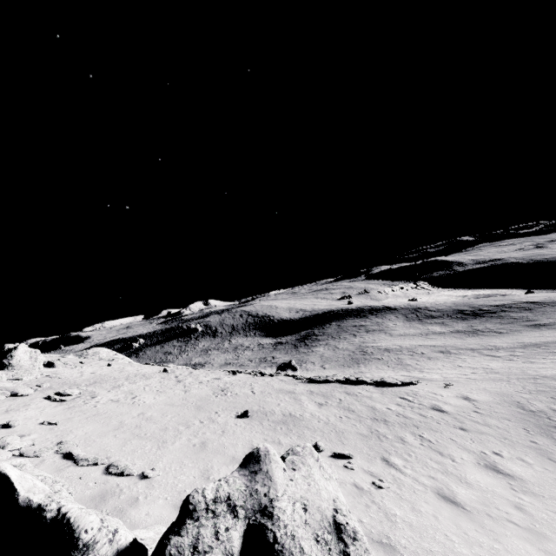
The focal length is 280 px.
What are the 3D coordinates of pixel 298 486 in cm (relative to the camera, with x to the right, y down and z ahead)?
(34, 351, 467)

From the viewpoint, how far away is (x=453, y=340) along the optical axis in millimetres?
48656

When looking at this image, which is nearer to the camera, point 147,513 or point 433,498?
point 147,513

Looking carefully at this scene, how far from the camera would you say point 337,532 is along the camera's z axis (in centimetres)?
426

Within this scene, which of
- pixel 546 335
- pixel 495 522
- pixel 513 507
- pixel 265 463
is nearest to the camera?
pixel 265 463

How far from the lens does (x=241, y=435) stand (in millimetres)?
12039

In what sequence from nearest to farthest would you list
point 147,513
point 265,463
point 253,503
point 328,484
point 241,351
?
point 253,503 < point 265,463 < point 328,484 < point 147,513 < point 241,351

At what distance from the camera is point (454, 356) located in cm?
3612

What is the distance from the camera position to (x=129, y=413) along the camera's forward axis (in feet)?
45.9

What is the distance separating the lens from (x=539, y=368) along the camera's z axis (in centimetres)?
2442

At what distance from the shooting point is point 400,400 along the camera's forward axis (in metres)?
17.1

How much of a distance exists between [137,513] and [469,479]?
10299mm

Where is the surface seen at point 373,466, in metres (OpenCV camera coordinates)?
(3.43, 6.78, 10.02)

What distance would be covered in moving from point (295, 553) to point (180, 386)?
1951cm

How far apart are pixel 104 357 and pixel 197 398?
29.2 metres

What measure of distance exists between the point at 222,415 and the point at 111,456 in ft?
19.4

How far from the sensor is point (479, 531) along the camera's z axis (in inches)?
276

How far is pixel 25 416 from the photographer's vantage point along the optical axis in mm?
12344

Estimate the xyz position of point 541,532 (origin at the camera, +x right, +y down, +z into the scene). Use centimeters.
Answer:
(676, 651, 712)

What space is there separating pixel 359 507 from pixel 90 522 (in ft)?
22.5

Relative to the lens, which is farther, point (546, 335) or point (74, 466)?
point (546, 335)

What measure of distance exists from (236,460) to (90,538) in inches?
277
